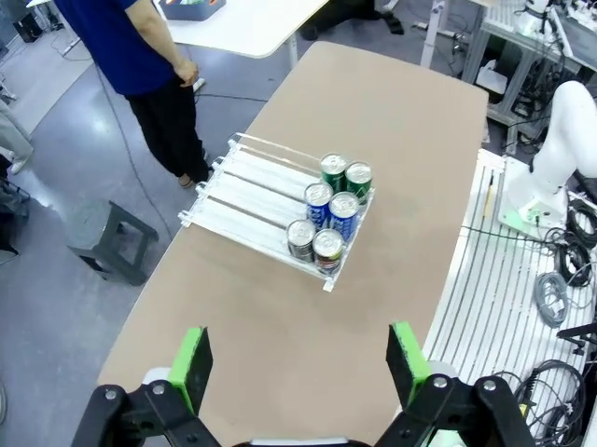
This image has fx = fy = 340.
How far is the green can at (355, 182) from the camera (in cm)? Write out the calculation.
Actual size ≈ 4.7 cm
Opposite edges: (346, 182), (371, 182)
Apparent size = 371 - 346 = 25 px
Depth = focal length × actual size / apparent size = 340 × 4.7 / 25 = 63.9 cm
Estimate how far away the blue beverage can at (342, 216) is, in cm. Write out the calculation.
Actual size ≈ 4.7 cm
Opposite edges: (331, 216), (357, 216)
Apparent size = 357 - 331 = 26 px
Depth = focal length × actual size / apparent size = 340 × 4.7 / 26 = 61.5 cm
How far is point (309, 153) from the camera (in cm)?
81.7
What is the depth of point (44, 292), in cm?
164.7
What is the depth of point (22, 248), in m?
1.800
